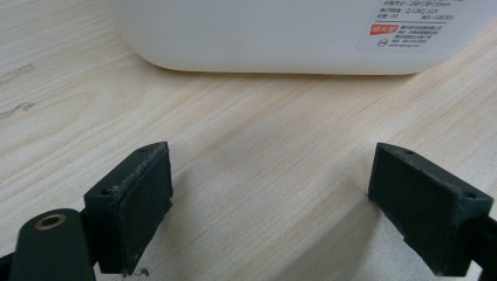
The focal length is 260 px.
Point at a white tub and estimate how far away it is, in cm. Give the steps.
Location: (281, 35)
Edge pixels: (123, 37), (472, 37)
Size in the image = 472 - 123 = 349 px
Physical size ≈ 18.4 cm
Distance = focal length · physical size / size in the image = 260 · 18.4 / 349 = 13.7 cm
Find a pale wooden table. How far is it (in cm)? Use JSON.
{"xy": [246, 135], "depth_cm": 15.0}
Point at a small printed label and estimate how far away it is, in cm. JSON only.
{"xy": [410, 28], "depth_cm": 12.3}
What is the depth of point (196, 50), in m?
0.14
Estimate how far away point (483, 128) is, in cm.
15.4
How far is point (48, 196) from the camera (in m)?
0.13
